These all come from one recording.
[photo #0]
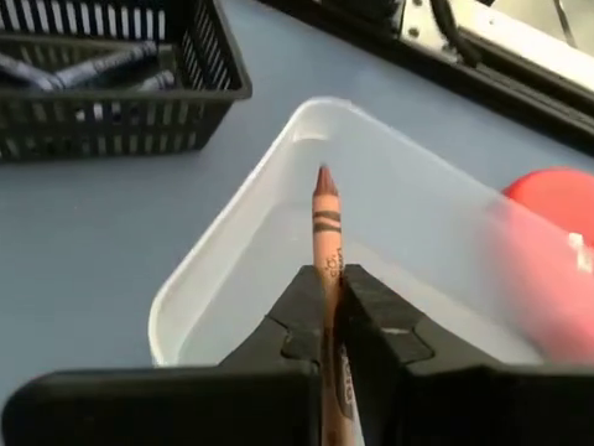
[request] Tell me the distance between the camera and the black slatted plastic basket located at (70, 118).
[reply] 164 mm
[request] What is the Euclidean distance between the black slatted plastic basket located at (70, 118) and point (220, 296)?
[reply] 99 mm
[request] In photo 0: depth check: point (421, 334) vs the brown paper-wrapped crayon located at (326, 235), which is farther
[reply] the brown paper-wrapped crayon located at (326, 235)
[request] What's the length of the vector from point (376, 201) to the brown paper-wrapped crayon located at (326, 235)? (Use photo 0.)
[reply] 123 mm
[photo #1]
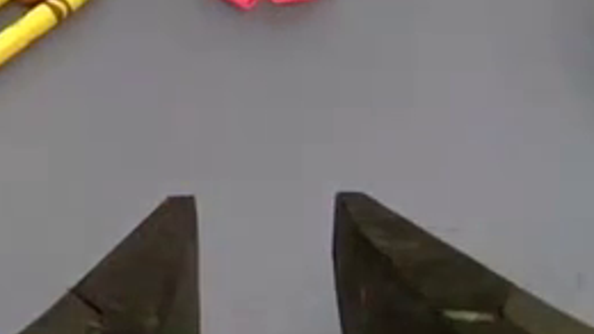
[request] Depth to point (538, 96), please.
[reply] 300 mm
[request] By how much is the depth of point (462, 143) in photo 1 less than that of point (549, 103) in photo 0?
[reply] 63 mm
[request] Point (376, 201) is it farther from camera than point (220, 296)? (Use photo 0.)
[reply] yes
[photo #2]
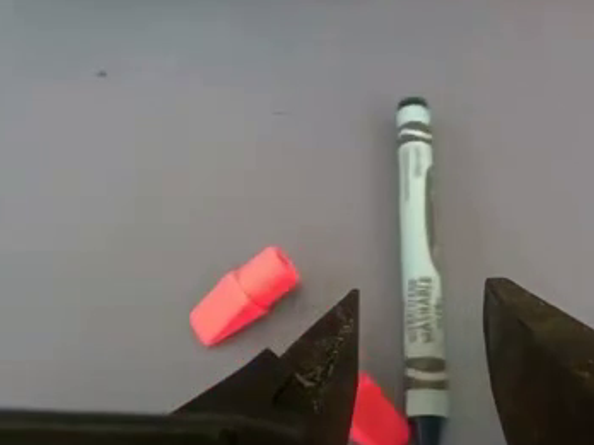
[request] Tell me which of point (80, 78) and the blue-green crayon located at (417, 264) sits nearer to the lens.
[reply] the blue-green crayon located at (417, 264)
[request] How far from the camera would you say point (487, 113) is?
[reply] 148 mm
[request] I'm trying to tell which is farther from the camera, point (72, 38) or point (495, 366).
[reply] point (72, 38)
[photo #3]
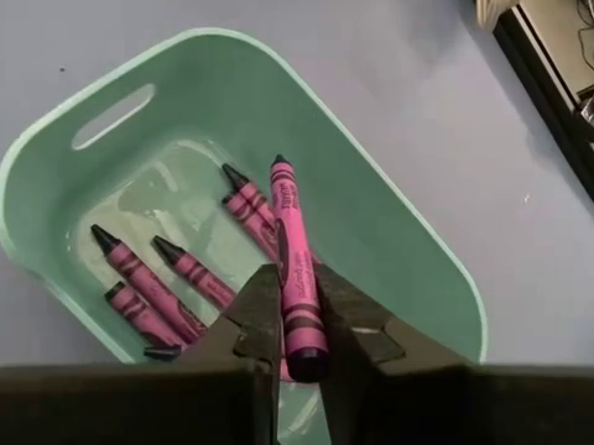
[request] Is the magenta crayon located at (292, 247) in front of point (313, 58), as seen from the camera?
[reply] yes
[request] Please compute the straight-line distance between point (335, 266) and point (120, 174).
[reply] 105 mm
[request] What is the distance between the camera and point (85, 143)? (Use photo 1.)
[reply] 240 mm
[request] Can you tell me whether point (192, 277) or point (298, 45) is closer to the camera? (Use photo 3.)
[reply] point (192, 277)
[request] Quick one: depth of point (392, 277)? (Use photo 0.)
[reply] 217 mm
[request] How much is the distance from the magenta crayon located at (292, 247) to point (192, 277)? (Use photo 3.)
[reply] 76 mm
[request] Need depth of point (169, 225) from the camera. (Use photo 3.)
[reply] 165 mm
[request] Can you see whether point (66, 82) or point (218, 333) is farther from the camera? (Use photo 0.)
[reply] point (66, 82)
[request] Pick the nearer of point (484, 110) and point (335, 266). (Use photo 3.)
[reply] point (335, 266)
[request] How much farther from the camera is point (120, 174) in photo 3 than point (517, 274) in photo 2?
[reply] 32 mm
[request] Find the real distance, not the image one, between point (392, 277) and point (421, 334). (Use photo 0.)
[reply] 153 mm
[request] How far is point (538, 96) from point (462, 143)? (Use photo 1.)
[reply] 38 mm
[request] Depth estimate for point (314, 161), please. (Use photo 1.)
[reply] 266 mm
